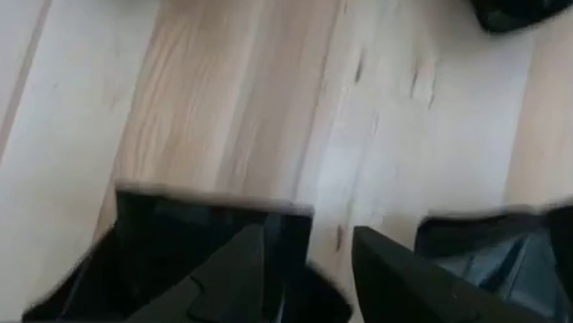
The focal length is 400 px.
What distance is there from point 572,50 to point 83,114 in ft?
0.766

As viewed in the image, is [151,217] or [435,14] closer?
[151,217]

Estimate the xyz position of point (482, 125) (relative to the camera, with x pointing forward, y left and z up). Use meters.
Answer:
(0.196, -0.093, 0.017)

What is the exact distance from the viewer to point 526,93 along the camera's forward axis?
7.89 inches

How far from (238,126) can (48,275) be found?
0.330 feet

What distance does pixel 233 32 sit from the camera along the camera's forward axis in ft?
0.591

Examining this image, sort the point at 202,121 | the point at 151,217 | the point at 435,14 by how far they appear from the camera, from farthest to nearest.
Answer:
the point at 435,14 > the point at 202,121 > the point at 151,217

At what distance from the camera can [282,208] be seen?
178mm

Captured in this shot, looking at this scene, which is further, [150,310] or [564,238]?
[564,238]

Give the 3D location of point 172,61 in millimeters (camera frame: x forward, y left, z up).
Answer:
(175, 50, 44)

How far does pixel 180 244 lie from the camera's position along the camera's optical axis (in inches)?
5.98

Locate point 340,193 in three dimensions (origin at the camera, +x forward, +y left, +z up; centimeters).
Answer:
(18.3, -2.4, -1.5)

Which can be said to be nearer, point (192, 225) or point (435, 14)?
point (192, 225)

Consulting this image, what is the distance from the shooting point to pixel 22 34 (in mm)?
165

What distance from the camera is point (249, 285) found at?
7.9 cm

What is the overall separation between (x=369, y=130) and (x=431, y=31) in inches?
2.25

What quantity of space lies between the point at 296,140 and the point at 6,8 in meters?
0.135

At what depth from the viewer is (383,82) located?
0.622 ft

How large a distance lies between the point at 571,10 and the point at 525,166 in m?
0.083

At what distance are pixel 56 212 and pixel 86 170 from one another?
0.069 ft

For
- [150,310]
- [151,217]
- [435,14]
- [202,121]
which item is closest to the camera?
[150,310]

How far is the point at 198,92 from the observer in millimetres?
176

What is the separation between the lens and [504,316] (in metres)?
0.061
